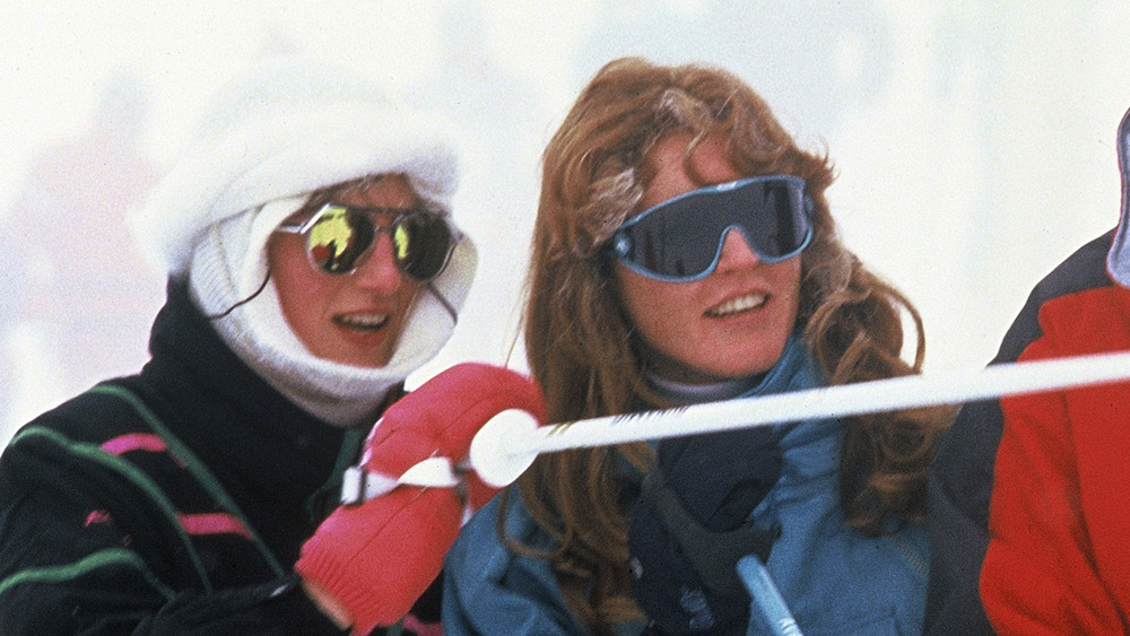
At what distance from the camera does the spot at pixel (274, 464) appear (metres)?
1.121 metres.

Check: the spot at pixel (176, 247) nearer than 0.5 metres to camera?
no

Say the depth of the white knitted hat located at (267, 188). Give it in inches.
Close to 44.0 inches.

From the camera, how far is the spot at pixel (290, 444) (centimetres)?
That's 113.4 centimetres.

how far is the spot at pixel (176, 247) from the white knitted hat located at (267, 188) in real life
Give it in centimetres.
Straight line: 8.8 centimetres.

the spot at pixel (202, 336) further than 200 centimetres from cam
no

